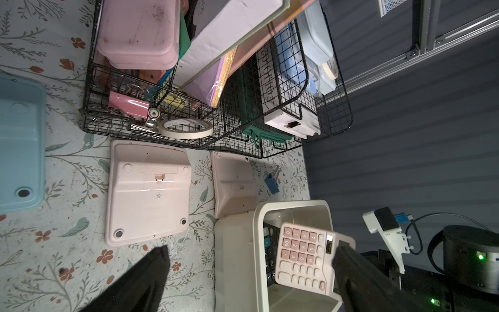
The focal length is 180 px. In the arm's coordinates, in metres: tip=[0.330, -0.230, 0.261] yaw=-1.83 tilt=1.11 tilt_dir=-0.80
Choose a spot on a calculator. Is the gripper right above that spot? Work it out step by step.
Calculator: at (307, 245)
Where the gripper would land: (127, 244)
Gap right in the picture ≈ 0.258 m
Gap up in the picture ≈ -0.007 m
Picture right, in the arm's axes = (cos(yaw), sin(yaw)) = (cos(-1.83), sin(-1.83)) = (-0.256, -0.967)
Picture up, in the arm's axes = (-sin(yaw), cos(yaw)) = (0.967, -0.256)
Move = gap right · picture right + gap up · picture up = 0.258 · (-0.256, -0.967) + (-0.007) · (0.967, -0.256) = (-0.073, -0.248) m
Target = tip + move = (0.330, -0.230) + (-0.073, -0.248) = (0.257, -0.478) m
Distance to move = √((-0.073)² + (-0.248)²) = 0.259 m
Lined up (within 0.02 m)? 0.259 ≥ 0.02, so no
